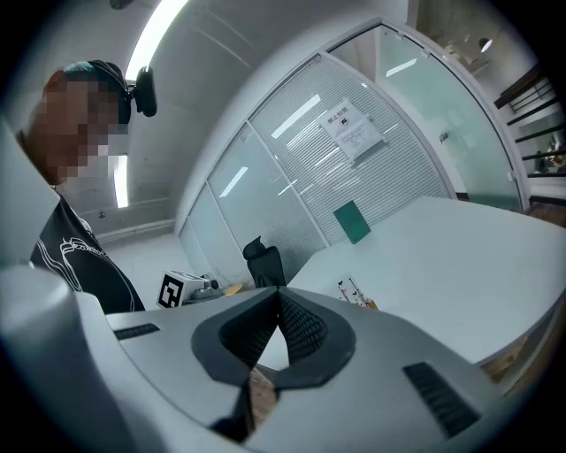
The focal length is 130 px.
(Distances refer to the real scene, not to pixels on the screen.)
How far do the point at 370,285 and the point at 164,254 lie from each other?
4.304 m

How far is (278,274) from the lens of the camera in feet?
3.872

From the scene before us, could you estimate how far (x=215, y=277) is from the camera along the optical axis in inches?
97.28

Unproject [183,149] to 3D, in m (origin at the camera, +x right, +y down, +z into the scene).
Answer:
(-2.116, -1.628, 2.275)

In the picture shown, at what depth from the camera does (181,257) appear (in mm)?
3129

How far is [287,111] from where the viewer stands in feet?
3.652

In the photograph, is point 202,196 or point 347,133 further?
point 202,196

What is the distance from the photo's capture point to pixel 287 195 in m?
1.311

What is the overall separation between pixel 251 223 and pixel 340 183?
1.098m

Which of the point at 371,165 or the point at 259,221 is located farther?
the point at 259,221

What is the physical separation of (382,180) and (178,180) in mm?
3726

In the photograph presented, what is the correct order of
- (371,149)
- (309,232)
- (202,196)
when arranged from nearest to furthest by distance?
1. (371,149)
2. (309,232)
3. (202,196)

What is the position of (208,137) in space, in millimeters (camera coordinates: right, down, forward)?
(-1203, -1427, 1806)

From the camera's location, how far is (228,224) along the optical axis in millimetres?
1880

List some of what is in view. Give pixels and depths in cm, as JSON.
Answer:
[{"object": "holder", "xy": [357, 295], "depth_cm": 24.8}]

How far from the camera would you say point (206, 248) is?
7.882 feet

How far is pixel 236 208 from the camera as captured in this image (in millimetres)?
1726

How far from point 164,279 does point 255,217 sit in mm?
1428
